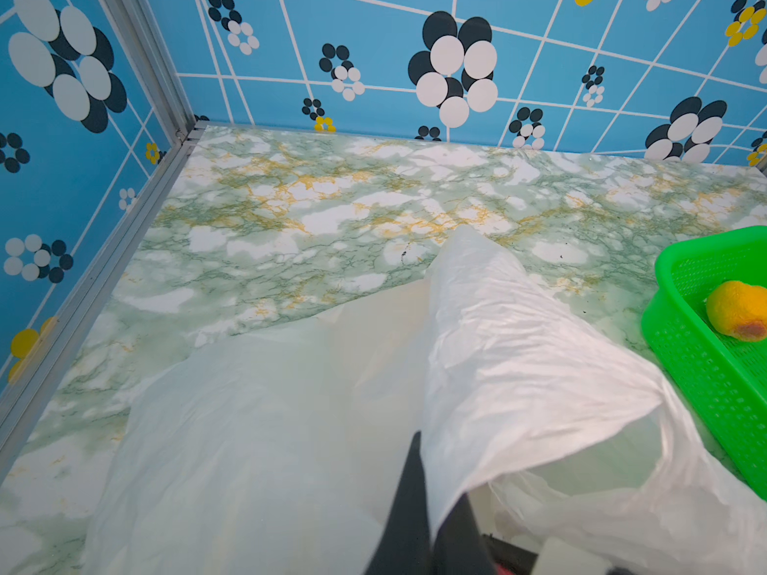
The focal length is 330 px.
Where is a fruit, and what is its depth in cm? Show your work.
Position in the image: (740, 306)
Opposite edges: (736, 337), (748, 284)
Apparent size = sqrt((748 - 736)**2 + (337 - 284)**2) = 54 px
Physical size ~ 6.2 cm
Distance = focal length * physical size / apparent size = 330 * 6.2 / 54 = 37.9 cm
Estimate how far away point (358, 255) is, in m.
0.427
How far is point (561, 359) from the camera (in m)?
0.095
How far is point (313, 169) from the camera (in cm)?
51.4
